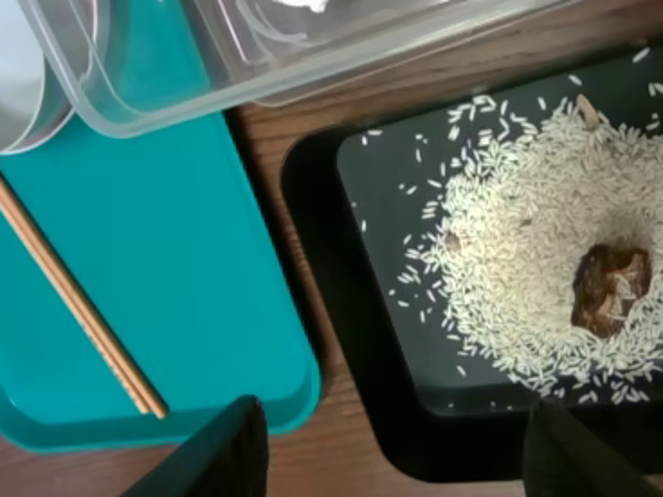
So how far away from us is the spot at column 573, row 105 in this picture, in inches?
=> 9.4
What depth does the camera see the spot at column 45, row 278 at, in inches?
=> 16.3
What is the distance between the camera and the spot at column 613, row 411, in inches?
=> 11.2
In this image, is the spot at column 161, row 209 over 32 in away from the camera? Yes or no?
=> No.
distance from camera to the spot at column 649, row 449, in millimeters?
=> 264
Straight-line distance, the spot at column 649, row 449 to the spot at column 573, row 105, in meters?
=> 0.164
